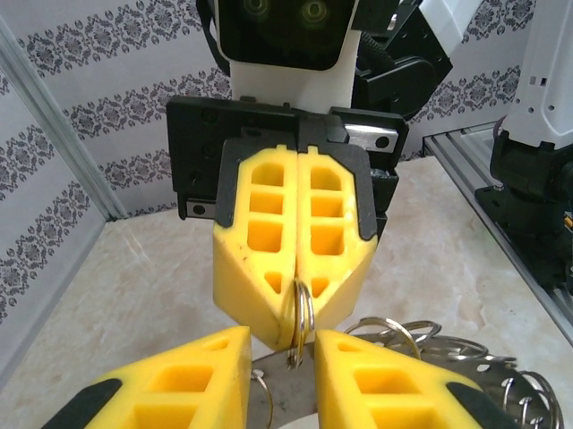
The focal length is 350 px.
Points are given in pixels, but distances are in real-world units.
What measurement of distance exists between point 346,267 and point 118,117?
0.75 metres

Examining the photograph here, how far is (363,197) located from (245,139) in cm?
4.6

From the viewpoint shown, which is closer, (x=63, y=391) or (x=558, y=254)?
(x=558, y=254)

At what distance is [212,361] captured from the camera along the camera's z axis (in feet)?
0.24

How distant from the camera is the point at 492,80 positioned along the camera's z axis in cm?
65.7

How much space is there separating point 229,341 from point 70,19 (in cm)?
74.6

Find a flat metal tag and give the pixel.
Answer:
(286, 393)

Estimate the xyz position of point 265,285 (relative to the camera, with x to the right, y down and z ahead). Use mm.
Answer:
(-4, 19, 96)

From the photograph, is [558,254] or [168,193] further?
[168,193]

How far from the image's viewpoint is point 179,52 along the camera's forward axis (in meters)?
0.64

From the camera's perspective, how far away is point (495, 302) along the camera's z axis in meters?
0.40

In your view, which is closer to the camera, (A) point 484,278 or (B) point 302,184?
(B) point 302,184

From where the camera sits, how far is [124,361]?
0.47 meters

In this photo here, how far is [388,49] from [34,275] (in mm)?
682

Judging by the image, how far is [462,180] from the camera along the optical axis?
593 millimetres

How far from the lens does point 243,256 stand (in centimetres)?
10.0

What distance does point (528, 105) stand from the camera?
363 mm

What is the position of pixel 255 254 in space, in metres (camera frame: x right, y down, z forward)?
(-0.007, 0.010, 0.100)
